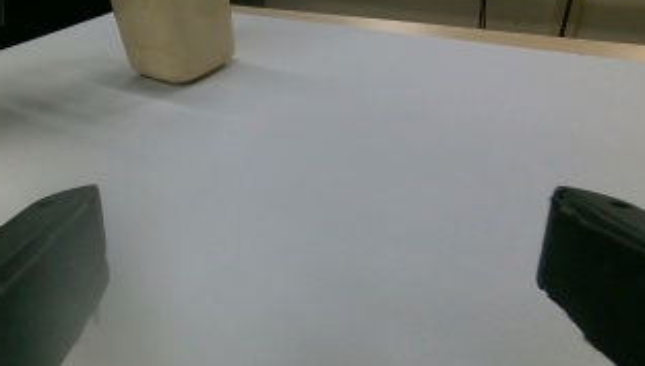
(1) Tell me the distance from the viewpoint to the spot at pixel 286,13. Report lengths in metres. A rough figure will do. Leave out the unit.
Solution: 0.62
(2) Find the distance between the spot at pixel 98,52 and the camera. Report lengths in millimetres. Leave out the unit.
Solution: 475
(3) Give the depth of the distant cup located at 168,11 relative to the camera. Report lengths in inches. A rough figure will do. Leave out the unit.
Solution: 13
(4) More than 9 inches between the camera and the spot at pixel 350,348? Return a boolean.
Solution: False
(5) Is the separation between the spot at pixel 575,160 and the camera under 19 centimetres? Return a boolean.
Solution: False
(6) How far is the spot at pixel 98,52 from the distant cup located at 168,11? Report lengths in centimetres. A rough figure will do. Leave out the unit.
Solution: 19
